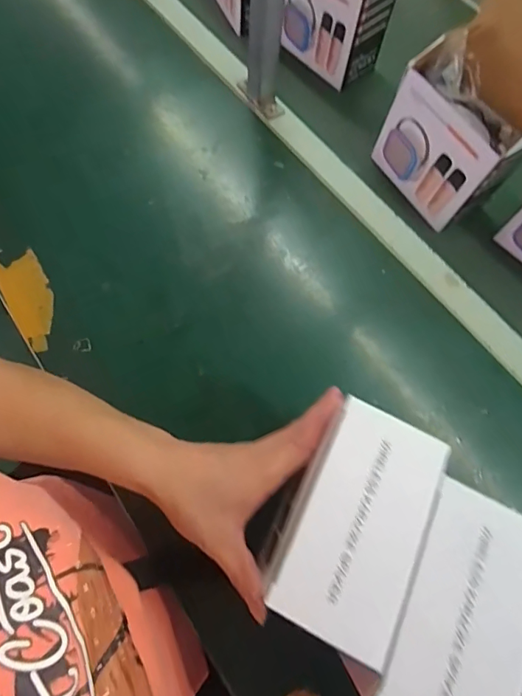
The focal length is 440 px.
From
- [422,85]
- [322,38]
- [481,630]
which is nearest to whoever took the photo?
[481,630]

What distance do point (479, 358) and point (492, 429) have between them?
0.255 feet

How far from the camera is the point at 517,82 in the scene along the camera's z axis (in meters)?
0.415

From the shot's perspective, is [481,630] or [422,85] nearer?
[481,630]

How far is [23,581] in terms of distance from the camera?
0.253 m

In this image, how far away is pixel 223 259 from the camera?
0.513m

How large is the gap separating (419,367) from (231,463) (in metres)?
0.250

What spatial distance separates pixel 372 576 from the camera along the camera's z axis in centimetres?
29.7

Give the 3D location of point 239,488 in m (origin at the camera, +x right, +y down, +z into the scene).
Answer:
(-0.015, 0.101, 0.346)

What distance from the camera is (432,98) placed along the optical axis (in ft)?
1.443

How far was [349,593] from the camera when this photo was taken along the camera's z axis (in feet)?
0.966

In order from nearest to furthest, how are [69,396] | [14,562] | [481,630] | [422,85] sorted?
1. [14,562]
2. [481,630]
3. [69,396]
4. [422,85]

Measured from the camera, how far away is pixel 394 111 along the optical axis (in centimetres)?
48.9

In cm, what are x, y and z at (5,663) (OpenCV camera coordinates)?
(-12.0, 14.5, 22.9)

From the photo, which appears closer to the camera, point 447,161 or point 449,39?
point 449,39

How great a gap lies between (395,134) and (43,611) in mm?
553

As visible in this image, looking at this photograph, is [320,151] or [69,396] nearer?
[69,396]

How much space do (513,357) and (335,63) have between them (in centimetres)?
45.3

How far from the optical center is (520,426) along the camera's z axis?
47.4 centimetres

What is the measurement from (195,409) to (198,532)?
0.137 m

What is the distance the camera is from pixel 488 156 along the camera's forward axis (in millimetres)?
429

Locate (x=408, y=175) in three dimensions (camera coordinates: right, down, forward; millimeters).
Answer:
(188, -222, 526)

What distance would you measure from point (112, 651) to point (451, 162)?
523 millimetres
